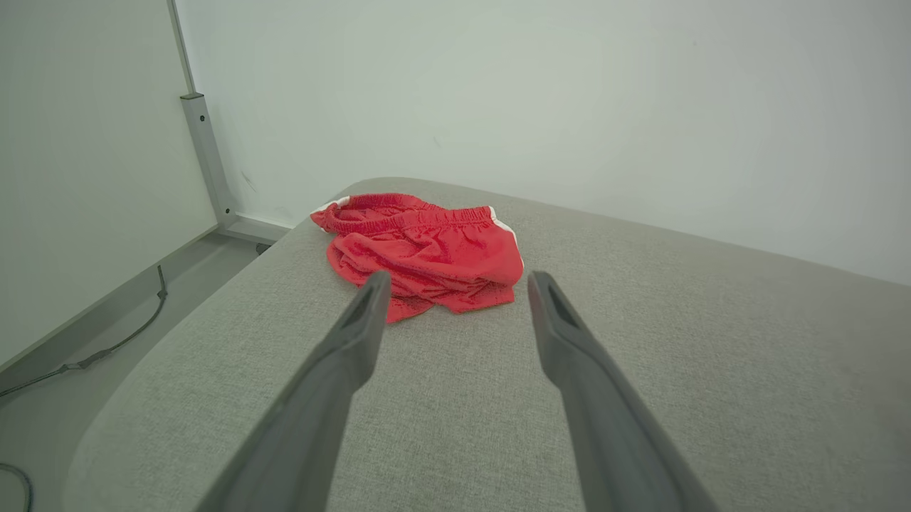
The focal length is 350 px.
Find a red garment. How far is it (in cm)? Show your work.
Pixel: (444, 249)
Endpoints: (331, 265), (515, 238)
Apparent size = √((515 - 331)² + (265 - 238)²) = 186 px
Physical size ≈ 16.6 cm
Depth = focal length · physical size / apparent size = 350 · 16.6 / 186 = 31.2 cm
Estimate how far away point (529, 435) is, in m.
0.219
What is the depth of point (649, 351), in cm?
27.1
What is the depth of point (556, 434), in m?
0.220
